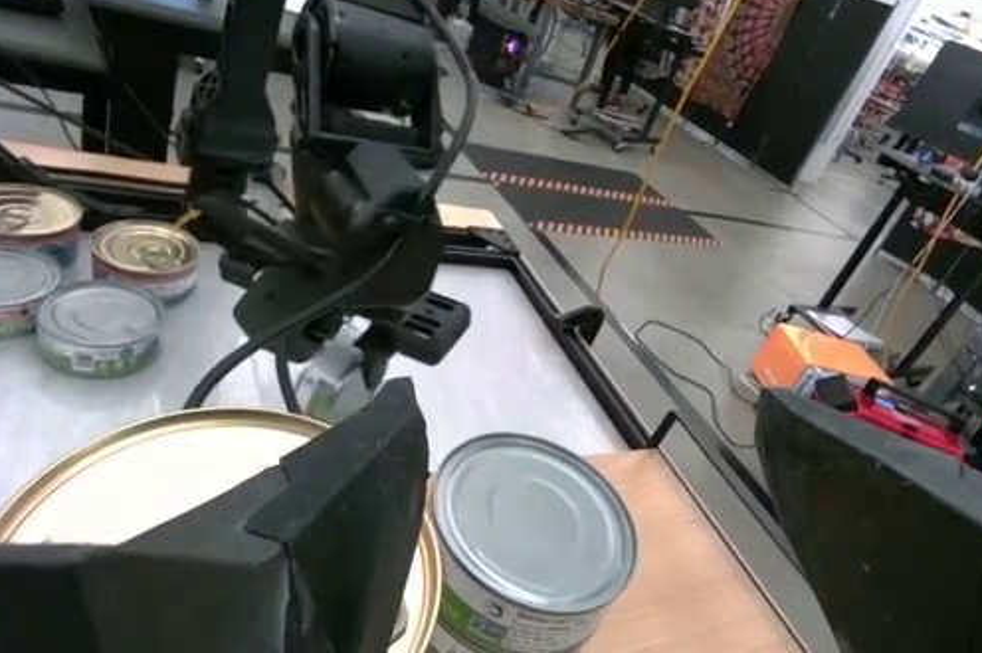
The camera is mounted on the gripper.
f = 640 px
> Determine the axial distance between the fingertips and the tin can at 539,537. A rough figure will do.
Close to 0.11 metres.
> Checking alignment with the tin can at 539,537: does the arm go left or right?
Left, that's it.
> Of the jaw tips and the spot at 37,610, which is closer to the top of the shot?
The jaw tips are closer to the top edge than the spot at 37,610.
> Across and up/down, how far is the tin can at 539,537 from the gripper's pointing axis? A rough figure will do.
Go 0.01 metres to the left and 0.12 metres down.
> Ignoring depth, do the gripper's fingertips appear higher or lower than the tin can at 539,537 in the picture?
In the picture, the gripper's fingertips appear higher than the tin can at 539,537.
